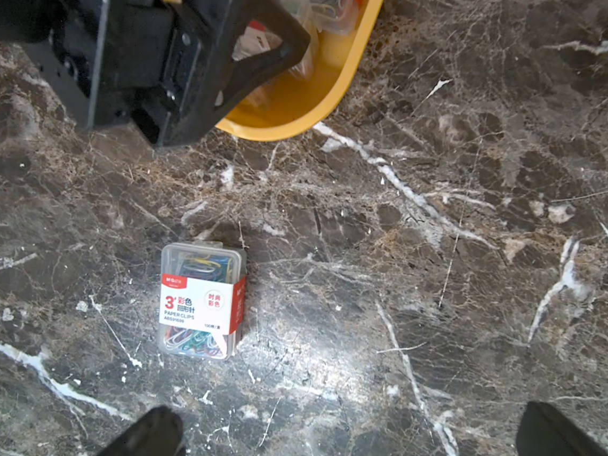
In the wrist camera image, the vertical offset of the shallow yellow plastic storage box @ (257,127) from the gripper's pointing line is 1.8 inches up.
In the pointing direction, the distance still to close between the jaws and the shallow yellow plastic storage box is 4.6 inches.
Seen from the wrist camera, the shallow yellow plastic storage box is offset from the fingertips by 1.9 inches left.
